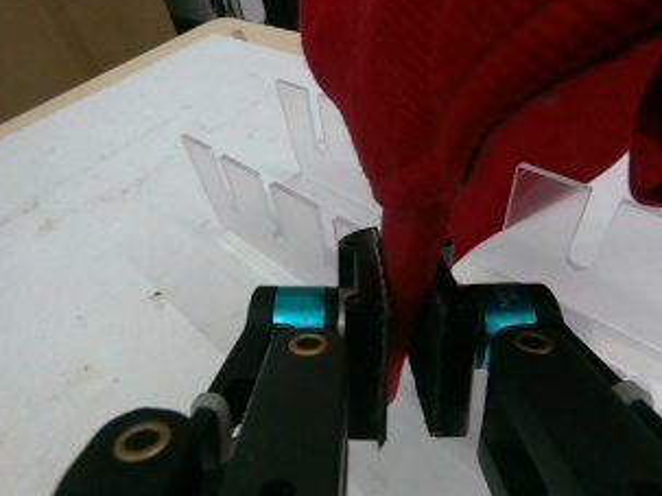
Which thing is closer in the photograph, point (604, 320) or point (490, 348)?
point (490, 348)

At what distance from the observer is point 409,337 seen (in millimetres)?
94

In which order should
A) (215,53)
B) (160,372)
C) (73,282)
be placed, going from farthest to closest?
1. (215,53)
2. (73,282)
3. (160,372)

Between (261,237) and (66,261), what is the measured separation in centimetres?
13.8

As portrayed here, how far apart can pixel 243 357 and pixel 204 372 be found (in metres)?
0.16

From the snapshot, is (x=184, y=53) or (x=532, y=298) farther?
(x=184, y=53)

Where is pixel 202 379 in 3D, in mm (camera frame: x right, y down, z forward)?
(-60, 61, 221)

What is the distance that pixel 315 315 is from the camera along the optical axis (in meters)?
0.09

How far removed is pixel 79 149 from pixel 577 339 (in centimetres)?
42.6

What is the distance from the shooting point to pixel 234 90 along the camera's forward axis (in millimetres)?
431

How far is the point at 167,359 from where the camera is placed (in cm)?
23.3

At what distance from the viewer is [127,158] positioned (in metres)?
0.38

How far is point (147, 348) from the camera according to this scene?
0.788ft

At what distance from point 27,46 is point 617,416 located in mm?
1993

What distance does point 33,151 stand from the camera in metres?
0.42

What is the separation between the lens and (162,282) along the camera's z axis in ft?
0.89

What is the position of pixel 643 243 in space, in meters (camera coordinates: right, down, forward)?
(0.115, -0.002, 0.172)

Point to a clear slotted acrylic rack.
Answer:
(239, 195)
